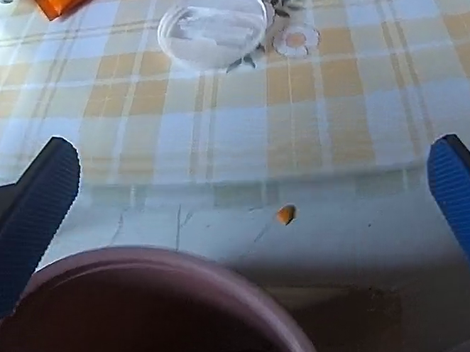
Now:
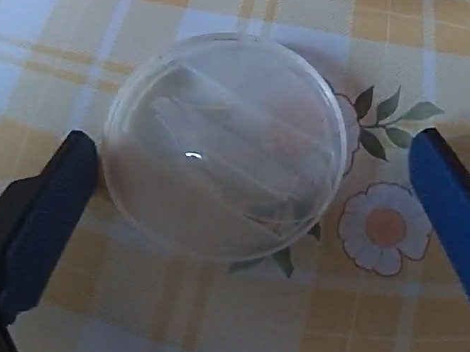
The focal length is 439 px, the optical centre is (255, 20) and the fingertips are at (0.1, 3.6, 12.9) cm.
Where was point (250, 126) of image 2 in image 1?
[224, 18]
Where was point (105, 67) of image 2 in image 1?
[151, 21]
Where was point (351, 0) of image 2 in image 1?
out of view
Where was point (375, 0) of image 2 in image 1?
out of view
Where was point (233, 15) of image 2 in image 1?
out of view
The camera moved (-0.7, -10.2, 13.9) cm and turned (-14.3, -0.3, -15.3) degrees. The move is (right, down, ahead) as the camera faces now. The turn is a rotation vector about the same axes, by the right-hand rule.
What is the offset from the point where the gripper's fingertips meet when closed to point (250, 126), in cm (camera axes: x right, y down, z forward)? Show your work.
Same point in image 1: (224, 18)
Lens distortion: small
With the camera's turn undone = (224, 18) rotated by (14.3, 0.3, 15.3) degrees = (242, -101)
Disparity in y = -101 − 126 = -227 px
Pixels from centre = -101 − 20 = -121 px
Depth = (focal length × move down − pixels from centre × move ahead) / disparity = (439 × (-10.2) − (-121) × 13.9) / (-227) = (-4477.8 − (-1681.9)) / (-227) = -2795.9 / (-227) = 12.3 cm
Right of the camera = (x − centre x) × depth / focal length = (250 − 255) × 12.3 / 439 = -0.1 cm
Down from the camera = (y − centre y) × depth / focal length = (126 − 20) × 12.3 / 439 = 3.0 cm
Offset = (right, down, depth) − fingertips = (-0.1, 3.0, 12.3) − (0.1, 3.6, 12.9) = (-0.2, -0.6, -0.6) cm
Is that point where the fingertips would close? yes
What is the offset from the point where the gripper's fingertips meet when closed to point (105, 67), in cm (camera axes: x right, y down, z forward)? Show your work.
Same point in image 1: (151, 21)
Lens distortion: small
With the camera's turn undone = (151, 21) rotated by (14.3, 0.3, 15.3) degrees = (168, -118)
Disparity in y = -118 − 67 = -185 px
Pixels from centre = -118 − 20 = -138 px
Depth = (focal length × move down − pixels from centre × move ahead) / disparity = (439 × (-10.2) − (-138) × 13.9) / (-185) = (-4477.8 − (-1918.2)) / (-185) = -2559.6 / (-185) = 13.8 cm
Right of the camera ≈ -5.0 cm
Down from the camera ≈ 1.6 cm
Offset = (right, down, depth) − fingertips = (-5.0, 1.6, 13.8) − (0.1, 3.6, 12.9) = (-5.1, -2.0, 0.9) cm
Is that point where the fingertips would close? no
